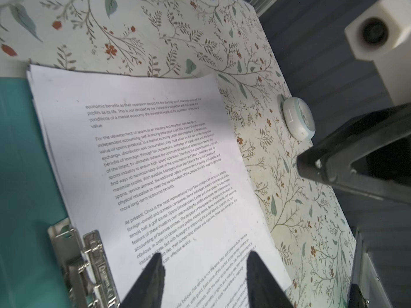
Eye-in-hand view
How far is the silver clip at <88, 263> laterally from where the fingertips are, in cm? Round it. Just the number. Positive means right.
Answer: -8
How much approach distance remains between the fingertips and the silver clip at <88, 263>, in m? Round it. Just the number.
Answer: 0.03
